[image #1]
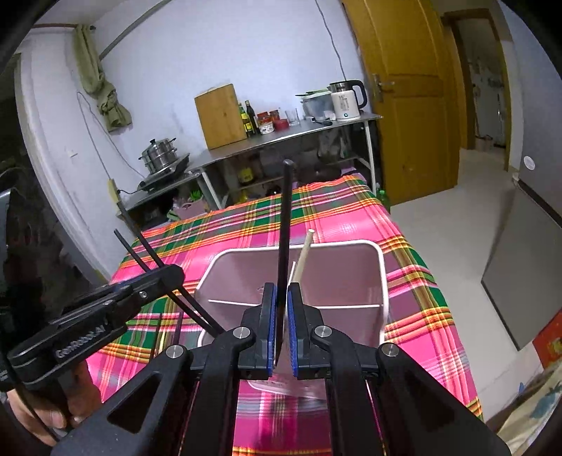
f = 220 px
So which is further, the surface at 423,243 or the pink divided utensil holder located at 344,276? The surface at 423,243.
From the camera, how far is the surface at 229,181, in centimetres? Approx. 151.0 centimetres.
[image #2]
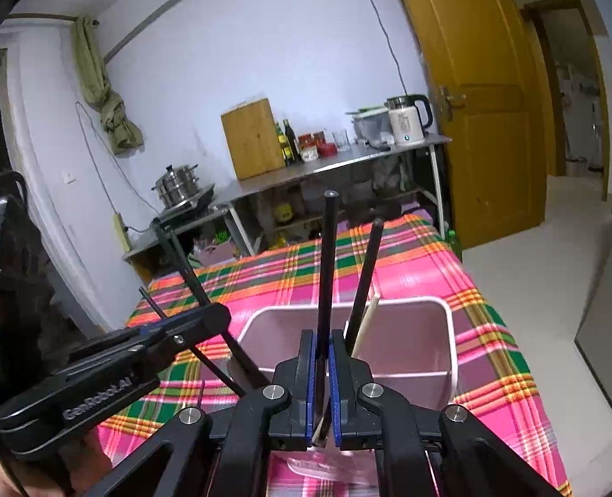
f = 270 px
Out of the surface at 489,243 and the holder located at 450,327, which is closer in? The holder located at 450,327.
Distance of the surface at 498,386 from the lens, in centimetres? Approx. 18.6 centimetres.
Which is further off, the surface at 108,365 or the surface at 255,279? The surface at 255,279.
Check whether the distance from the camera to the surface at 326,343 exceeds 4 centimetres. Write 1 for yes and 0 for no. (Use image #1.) 1
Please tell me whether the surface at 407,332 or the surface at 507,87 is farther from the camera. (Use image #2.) The surface at 507,87.
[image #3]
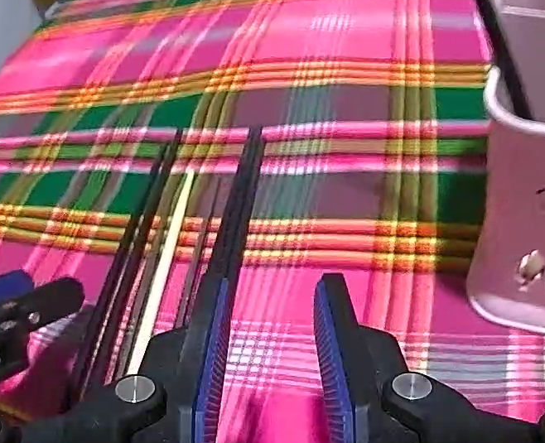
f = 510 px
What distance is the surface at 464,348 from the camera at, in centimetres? Approx. 20.5 centimetres.
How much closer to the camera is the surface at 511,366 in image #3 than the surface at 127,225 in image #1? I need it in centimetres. 110.7 centimetres.
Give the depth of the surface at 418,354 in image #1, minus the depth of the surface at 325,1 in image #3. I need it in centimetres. -24.8 centimetres.
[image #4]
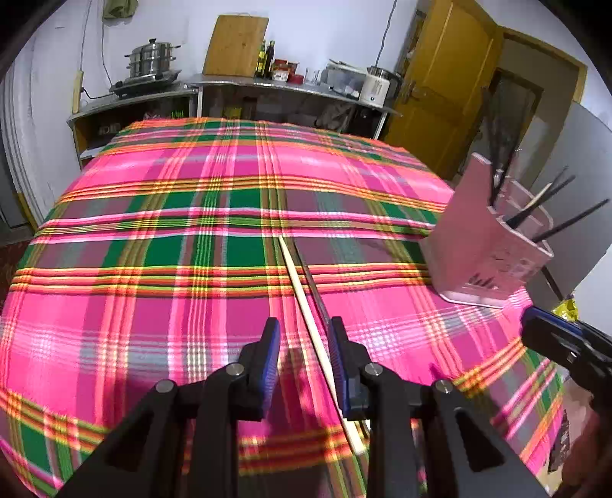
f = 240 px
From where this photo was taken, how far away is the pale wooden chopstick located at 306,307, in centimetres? Approx. 18.2 centimetres.
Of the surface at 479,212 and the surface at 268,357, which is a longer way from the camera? The surface at 479,212.
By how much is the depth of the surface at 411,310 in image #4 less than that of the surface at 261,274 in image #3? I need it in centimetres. 5.3 centimetres.
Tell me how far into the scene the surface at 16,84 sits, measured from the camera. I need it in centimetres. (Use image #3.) Approx. 46.7 centimetres.
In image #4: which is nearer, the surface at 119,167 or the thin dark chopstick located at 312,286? The thin dark chopstick located at 312,286.
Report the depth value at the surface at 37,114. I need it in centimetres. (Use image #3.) Approx. 41.4 centimetres.
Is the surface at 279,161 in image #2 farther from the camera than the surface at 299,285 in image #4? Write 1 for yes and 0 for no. 1
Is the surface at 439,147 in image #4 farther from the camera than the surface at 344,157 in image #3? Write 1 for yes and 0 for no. 1
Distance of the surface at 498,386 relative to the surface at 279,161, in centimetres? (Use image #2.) Approx. 148.9 centimetres.
